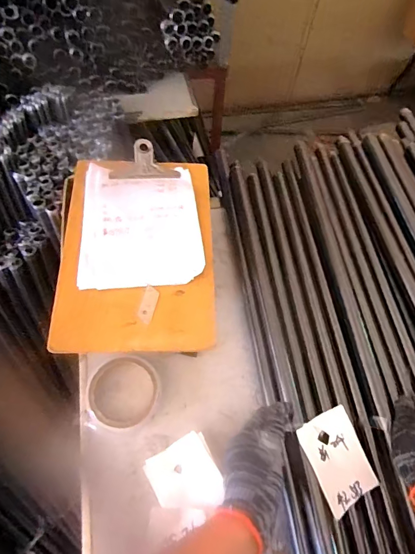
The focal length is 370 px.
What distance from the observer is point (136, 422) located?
47.9 cm

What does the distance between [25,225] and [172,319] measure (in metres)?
0.41

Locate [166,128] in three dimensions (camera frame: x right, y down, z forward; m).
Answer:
(-0.123, -0.447, 1.121)

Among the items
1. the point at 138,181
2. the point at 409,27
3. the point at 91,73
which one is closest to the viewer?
the point at 138,181

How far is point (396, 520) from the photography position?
1.459 feet

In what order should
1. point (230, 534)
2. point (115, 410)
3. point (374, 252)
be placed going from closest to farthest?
1. point (230, 534)
2. point (115, 410)
3. point (374, 252)

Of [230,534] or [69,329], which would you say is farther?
[69,329]

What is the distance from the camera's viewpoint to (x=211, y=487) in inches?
18.68

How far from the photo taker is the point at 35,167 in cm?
65.7

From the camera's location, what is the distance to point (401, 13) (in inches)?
61.78

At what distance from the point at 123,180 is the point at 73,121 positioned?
256 millimetres

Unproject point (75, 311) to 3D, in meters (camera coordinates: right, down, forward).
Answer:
(-0.154, 0.041, 0.432)

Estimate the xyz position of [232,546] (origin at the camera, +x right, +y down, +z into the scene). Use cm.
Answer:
(2.2, 24.2, 33.4)

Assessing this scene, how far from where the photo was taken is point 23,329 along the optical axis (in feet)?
2.42

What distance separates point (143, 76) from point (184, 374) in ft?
2.03

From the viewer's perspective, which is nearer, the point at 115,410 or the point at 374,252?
the point at 115,410

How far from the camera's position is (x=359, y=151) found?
2.308 ft

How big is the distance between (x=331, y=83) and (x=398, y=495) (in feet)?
6.15

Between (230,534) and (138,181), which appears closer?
(230,534)

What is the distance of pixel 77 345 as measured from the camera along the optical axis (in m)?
0.42

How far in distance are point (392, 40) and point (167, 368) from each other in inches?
72.78

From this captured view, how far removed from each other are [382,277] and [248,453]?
0.36 m

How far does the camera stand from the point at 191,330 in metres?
0.44
